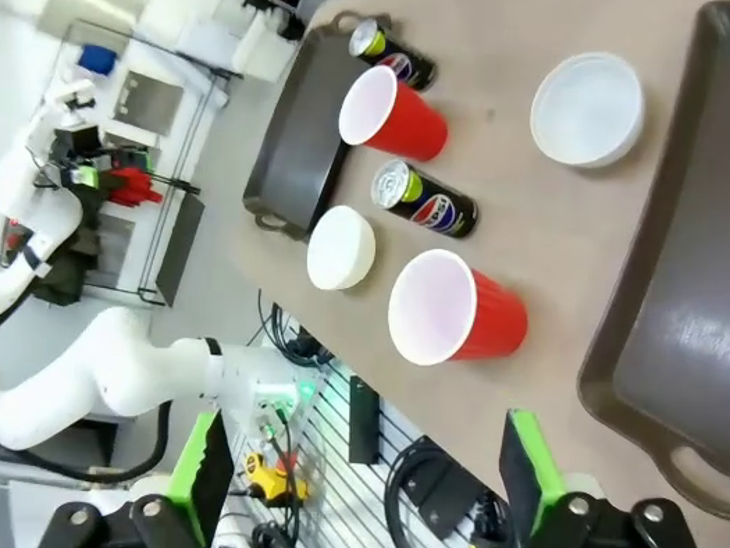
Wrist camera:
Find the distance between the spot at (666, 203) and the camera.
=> about 14.3 inches
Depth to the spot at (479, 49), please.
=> about 23.1 inches
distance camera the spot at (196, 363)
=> about 33.8 inches
